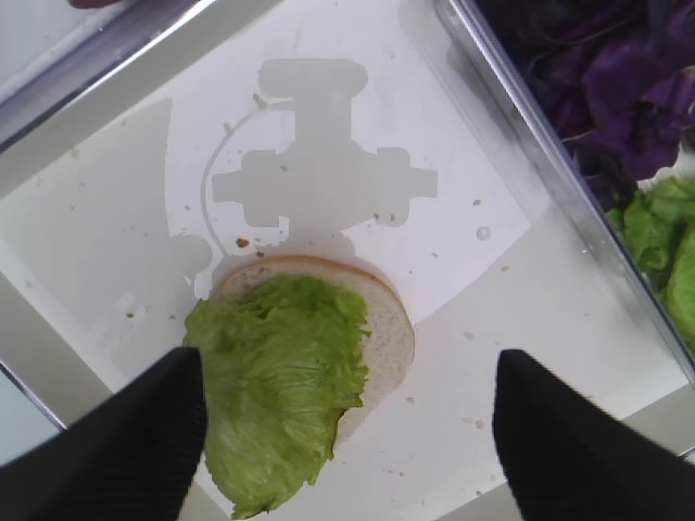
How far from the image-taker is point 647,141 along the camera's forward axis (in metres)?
0.198

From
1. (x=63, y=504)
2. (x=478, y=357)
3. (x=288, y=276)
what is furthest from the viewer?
(x=478, y=357)

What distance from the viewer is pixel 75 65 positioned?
177mm

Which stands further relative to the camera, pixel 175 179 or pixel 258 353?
pixel 175 179

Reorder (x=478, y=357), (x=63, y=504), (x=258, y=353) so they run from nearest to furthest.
(x=63, y=504) → (x=258, y=353) → (x=478, y=357)

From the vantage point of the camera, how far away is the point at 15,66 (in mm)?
193

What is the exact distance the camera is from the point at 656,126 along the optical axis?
195 millimetres

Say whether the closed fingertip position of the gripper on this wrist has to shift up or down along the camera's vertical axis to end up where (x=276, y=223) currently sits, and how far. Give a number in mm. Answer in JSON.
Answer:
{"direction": "up", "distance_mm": 42}

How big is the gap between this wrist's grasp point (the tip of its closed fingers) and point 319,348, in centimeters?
7.5

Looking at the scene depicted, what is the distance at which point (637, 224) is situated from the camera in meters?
0.209

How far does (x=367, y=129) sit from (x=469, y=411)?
137 millimetres

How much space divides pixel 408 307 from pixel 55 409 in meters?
0.147

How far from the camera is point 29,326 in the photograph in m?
0.215

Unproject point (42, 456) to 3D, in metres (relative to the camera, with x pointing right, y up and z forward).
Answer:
(-0.043, -0.030, 0.075)

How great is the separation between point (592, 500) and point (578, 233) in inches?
6.45

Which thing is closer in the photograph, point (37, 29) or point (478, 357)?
point (37, 29)

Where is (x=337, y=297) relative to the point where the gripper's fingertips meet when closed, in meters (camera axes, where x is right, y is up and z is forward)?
(-0.005, 0.013, 0.075)

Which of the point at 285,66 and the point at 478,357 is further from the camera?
the point at 478,357

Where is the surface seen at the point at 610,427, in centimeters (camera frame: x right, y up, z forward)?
(4.1, -2.9, 8.5)

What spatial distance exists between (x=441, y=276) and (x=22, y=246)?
0.170 metres

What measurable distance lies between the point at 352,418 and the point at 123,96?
6.18 inches

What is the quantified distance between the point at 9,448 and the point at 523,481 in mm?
238

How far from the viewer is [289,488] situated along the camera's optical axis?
211mm

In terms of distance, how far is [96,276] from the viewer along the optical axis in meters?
0.217

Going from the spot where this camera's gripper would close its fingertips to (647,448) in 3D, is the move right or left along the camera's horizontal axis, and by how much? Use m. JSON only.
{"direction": "right", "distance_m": 0.044}

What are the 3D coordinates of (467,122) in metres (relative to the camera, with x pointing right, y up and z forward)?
(0.045, 0.047, 0.206)

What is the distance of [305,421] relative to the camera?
20.8cm
